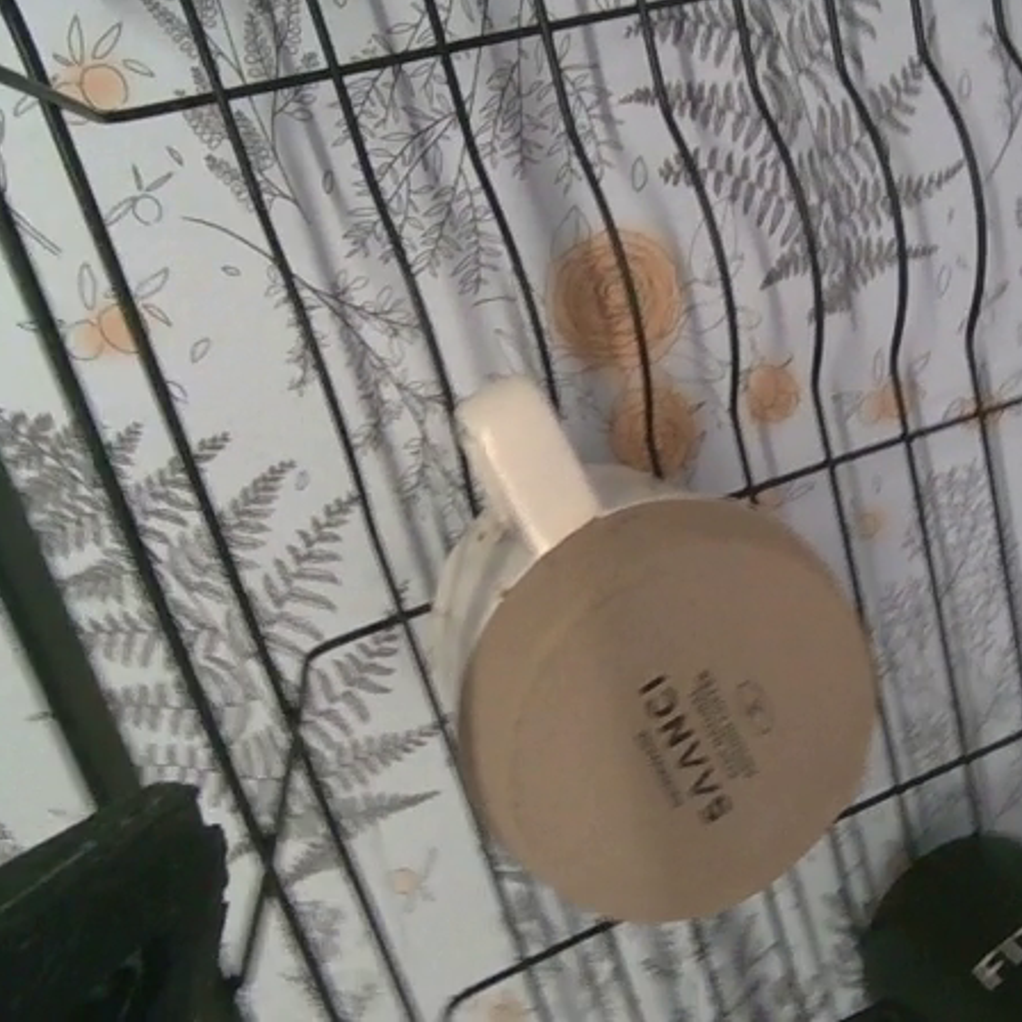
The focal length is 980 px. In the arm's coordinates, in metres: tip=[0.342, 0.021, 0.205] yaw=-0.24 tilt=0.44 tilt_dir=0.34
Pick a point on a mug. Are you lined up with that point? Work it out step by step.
Mug: at (653, 651)
Going straight down, the gripper lands at: (425, 475)
Offset right in the picture ~ 0.031 m
Offset up in the picture ~ -0.020 m
Picture right, in the arm's axes = (cos(yaw), sin(yaw)) = (cos(-0.24), sin(-0.24)) = (0.971, -0.238)
Picture up, in the arm's axes = (-sin(yaw), cos(yaw)) = (0.238, 0.971)
Move = offset right * picture right + offset up * picture up = 0.031 * (0.971, -0.238) + (-0.020) * (0.238, 0.971) = (0.025, -0.027) m
Target = tip + move = (0.342, 0.021) + (0.025, -0.027) = (0.367, -0.006) m
Distance to move = sqrt(0.025**2 + (-0.027)**2) = 0.037 m
Lined up (within 0.02 m)? 0.037 >= 0.02, so no
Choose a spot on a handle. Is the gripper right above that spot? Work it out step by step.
Handle: at (525, 464)
Going straight down, the gripper lands at: (425, 475)
Offset right in the picture ~ 0.011 m
Offset up in the picture ~ 0.016 m
Picture right, in the arm's axes = (cos(yaw), sin(yaw)) = (cos(-0.24), sin(-0.24)) = (0.971, -0.238)
Picture up, in the arm's axes = (-sin(yaw), cos(yaw)) = (0.238, 0.971)
Move = offset right * picture right + offset up * picture up = 0.011 * (0.971, -0.238) + 0.016 * (0.238, 0.971) = (0.014, 0.013) m
Target = tip + move = (0.342, 0.021) + (0.014, 0.013) = (0.356, 0.034) m
Distance to move = sqrt(0.014**2 + 0.013**2) = 0.019 m
Lined up (within 0.02 m)? 0.019 < 0.02, so yes
